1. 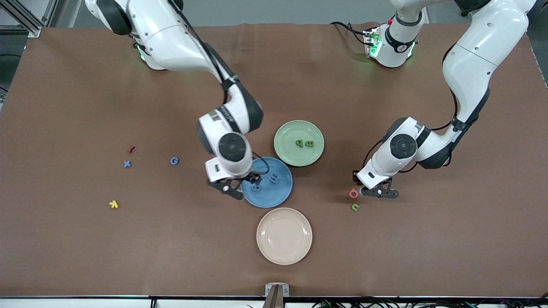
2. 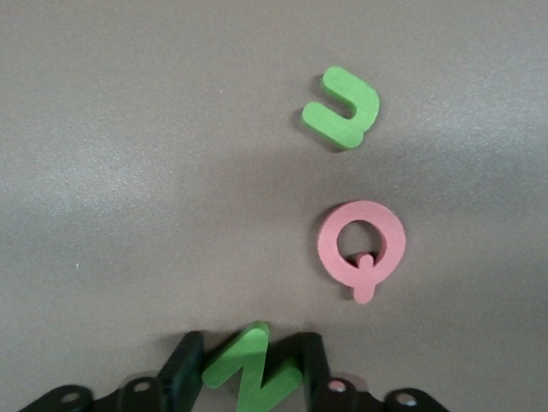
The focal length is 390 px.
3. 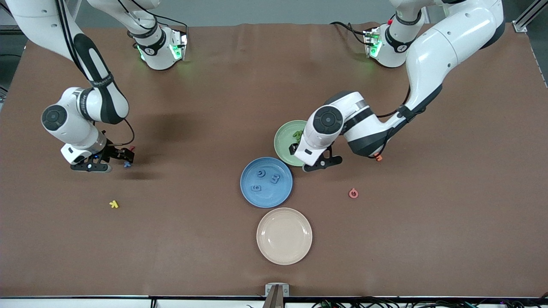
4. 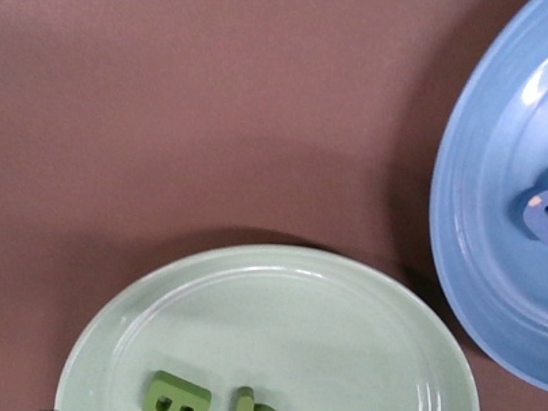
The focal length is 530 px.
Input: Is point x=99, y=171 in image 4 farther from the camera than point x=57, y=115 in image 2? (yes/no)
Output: yes
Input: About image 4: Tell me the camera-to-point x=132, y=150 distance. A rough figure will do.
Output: 23 cm
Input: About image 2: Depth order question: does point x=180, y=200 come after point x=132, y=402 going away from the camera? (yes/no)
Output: yes
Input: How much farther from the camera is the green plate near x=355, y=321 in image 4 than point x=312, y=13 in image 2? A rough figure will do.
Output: 10 cm
